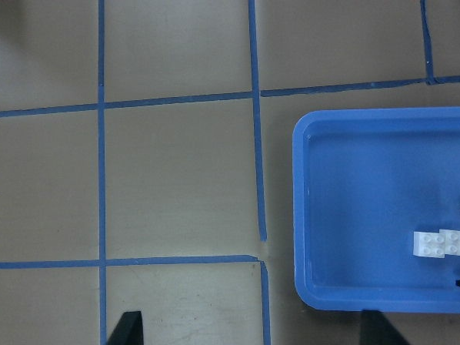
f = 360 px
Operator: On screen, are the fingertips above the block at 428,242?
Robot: no
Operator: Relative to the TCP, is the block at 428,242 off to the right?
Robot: yes
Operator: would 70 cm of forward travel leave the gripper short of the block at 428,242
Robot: no
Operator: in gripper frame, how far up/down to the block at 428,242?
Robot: 4.9 cm down
